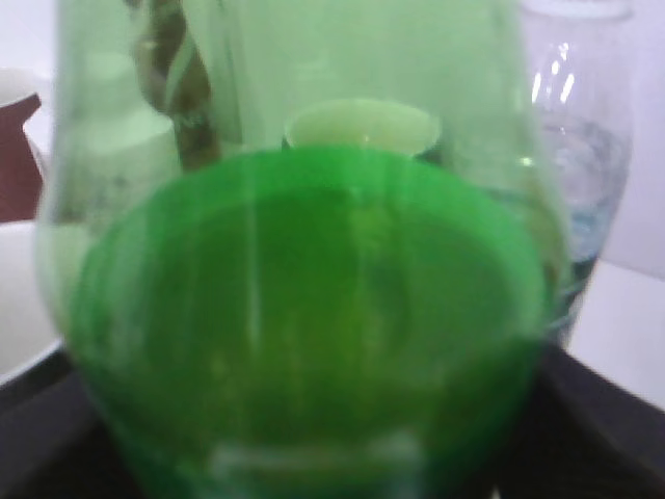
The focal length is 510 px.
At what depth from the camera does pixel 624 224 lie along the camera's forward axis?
270 mm

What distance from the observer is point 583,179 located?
26.9 cm

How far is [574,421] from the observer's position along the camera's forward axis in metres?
0.07

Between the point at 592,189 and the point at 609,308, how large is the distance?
0.06 metres

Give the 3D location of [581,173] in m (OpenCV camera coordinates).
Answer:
(0.129, -0.030, 0.268)

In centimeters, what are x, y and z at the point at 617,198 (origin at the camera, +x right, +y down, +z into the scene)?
(14.4, -1.7, 26.2)

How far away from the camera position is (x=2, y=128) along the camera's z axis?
12.34 inches

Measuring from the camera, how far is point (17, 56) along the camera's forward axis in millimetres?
512

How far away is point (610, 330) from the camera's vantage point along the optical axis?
24.3cm

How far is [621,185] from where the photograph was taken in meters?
0.26

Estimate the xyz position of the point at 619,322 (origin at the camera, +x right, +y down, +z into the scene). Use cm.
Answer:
(13.6, 4.4, 24.6)

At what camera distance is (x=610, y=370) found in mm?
225

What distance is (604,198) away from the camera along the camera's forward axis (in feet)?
0.88
